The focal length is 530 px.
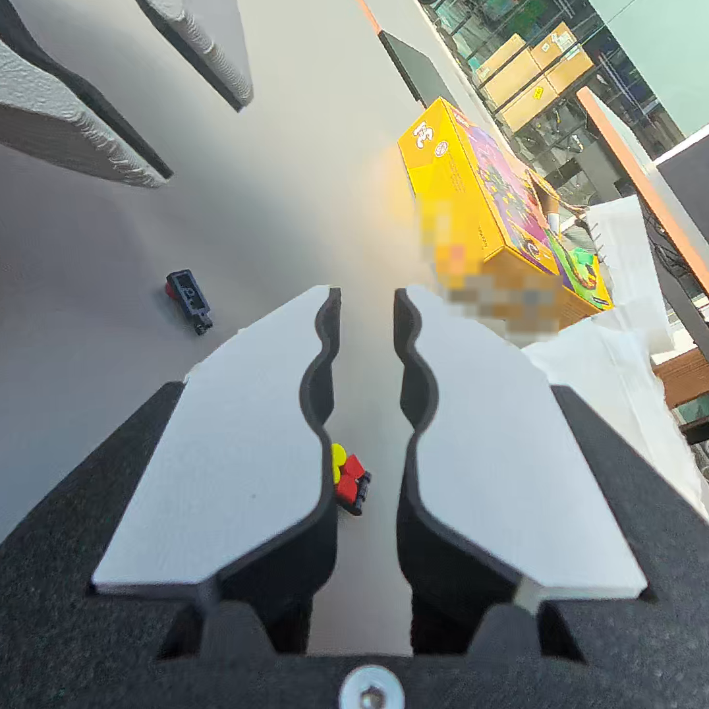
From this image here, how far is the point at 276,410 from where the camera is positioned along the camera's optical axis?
89mm

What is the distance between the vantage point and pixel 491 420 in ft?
0.284

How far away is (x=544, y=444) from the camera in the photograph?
0.082 meters

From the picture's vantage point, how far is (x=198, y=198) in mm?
213

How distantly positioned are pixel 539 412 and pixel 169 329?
5.00 inches

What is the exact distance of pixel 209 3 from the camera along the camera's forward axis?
0.312 ft

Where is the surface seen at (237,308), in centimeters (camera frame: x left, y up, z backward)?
(4.4, 1.8, -20.0)

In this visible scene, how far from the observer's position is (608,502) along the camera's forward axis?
73 millimetres

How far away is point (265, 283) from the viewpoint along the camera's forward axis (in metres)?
0.218

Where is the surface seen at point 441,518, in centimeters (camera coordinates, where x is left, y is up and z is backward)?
(-1.2, -2.1, -7.1)

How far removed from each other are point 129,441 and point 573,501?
2.59 inches

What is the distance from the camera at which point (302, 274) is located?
23.7cm

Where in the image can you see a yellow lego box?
(483, 200)
